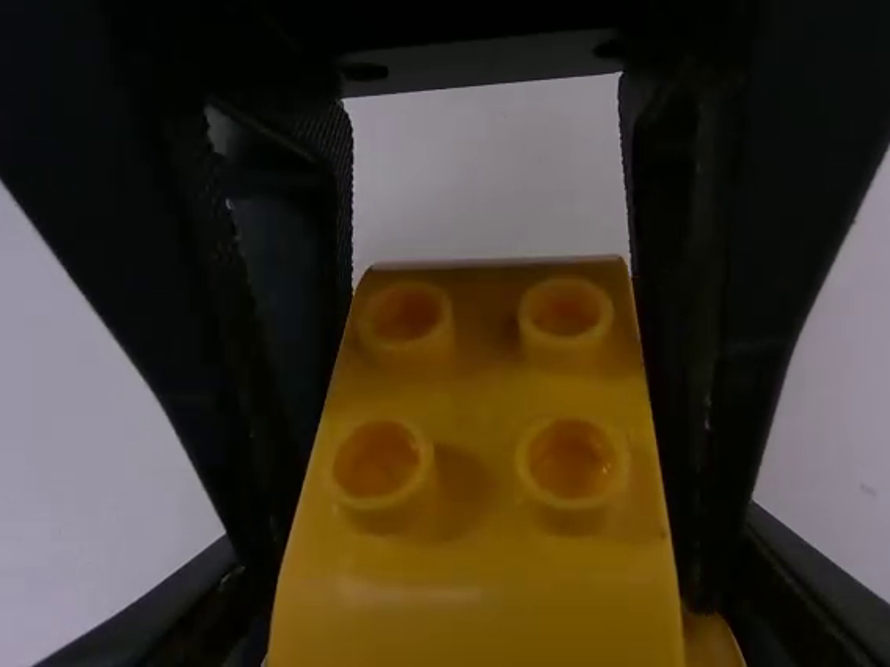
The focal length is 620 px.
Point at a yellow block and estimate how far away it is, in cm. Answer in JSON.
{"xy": [482, 524], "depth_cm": 5.3}
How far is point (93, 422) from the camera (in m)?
0.133
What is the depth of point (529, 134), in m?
0.197
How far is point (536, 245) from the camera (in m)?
0.161
